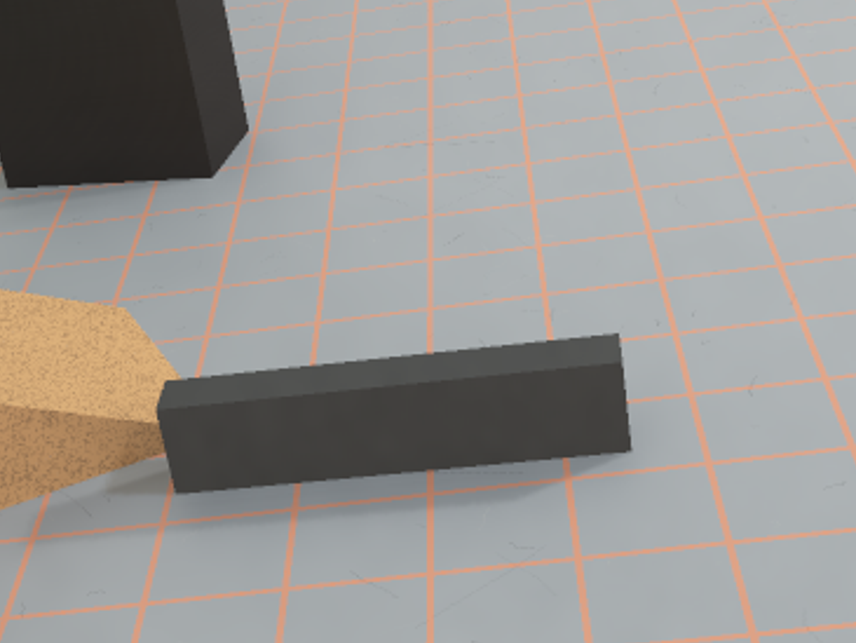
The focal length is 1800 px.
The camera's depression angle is 27 deg.
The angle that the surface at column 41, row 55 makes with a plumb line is 0 deg.
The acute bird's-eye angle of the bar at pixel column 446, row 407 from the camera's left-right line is 2 deg.
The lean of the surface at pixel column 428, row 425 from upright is 0 deg.
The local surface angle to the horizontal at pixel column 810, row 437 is 0 deg.
